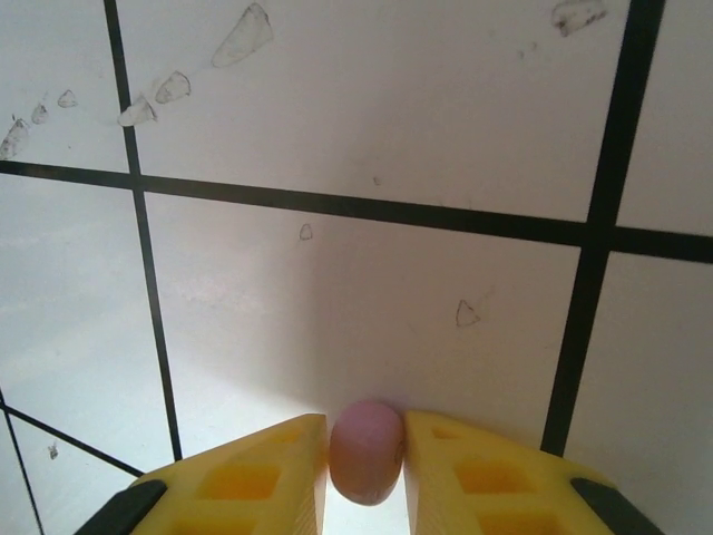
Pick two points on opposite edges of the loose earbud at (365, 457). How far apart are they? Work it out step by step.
Physical size ≈ 2.0 cm
Edge pixels: (360, 504), (373, 401)
Size in the image = √((373 − 360)² + (504 − 401)²) = 104 px
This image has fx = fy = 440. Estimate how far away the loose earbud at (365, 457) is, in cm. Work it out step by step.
Depth = focal length × physical size / size in the image = 440 × 2.0 / 104 = 8.5 cm
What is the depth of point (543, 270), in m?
0.071
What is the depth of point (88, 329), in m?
0.135
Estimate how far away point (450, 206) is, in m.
0.075
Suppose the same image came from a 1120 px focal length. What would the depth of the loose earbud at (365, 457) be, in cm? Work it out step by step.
Depth = focal length × physical size / size in the image = 1120 × 2.0 / 104 = 21.5 cm
